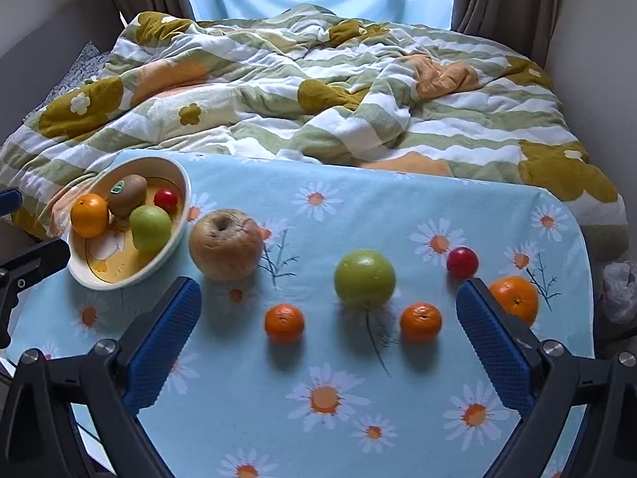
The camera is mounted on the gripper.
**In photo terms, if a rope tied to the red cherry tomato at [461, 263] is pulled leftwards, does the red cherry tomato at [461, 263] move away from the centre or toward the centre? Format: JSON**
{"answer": "toward the centre"}

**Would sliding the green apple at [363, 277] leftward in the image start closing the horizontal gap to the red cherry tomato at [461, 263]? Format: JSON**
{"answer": "no"}

